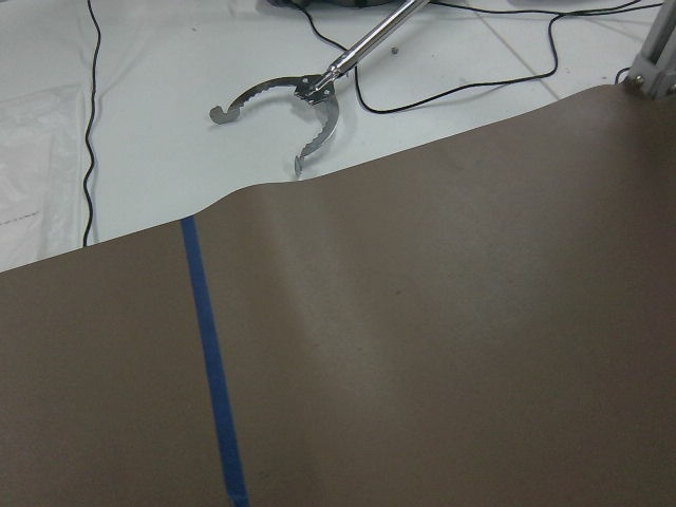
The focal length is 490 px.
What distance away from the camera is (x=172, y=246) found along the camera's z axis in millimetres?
346

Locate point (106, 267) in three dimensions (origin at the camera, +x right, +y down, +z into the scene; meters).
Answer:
(-0.161, 0.008, 0.340)

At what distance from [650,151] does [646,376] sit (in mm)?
180

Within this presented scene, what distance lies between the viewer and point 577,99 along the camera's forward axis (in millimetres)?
395

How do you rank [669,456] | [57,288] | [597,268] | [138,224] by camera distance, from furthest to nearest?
1. [138,224]
2. [57,288]
3. [597,268]
4. [669,456]

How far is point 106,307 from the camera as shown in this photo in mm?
322

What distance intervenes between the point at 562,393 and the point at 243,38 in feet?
2.004

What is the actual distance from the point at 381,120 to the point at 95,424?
42.0 centimetres

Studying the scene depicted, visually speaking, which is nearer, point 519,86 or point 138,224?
point 138,224

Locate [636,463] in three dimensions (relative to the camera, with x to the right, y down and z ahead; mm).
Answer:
(148, 103, 244)

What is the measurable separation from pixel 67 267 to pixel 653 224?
1.310 ft

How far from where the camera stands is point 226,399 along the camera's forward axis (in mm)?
280

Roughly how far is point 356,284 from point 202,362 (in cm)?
10.6

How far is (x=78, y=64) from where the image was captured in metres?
0.673

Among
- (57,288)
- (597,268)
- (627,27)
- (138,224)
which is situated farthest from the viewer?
(627,27)

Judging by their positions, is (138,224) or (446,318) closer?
(446,318)

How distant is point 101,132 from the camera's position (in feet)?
1.927

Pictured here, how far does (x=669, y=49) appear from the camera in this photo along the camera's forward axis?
35.3cm

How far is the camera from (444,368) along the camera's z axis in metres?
0.280

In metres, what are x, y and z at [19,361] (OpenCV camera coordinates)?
(-0.198, 0.065, 0.304)

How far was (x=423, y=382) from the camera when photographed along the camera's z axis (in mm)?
276

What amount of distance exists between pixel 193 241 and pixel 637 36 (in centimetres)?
59.8

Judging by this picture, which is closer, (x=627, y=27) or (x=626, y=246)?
(x=626, y=246)
